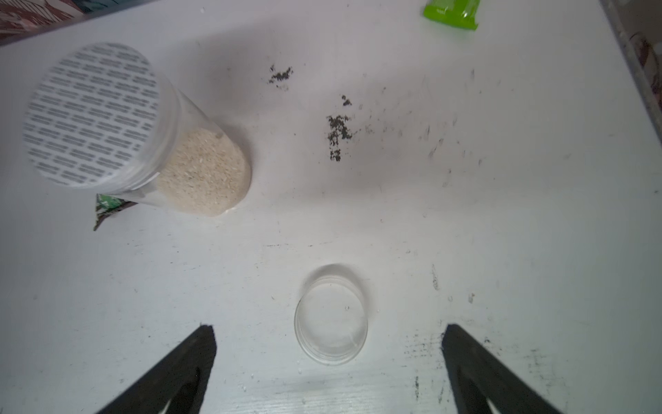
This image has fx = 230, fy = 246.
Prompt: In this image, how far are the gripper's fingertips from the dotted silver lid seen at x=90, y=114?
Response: 0.169 metres.

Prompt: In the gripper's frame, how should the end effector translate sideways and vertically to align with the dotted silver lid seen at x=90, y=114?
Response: Left 0.134 metres, then up 0.072 metres.

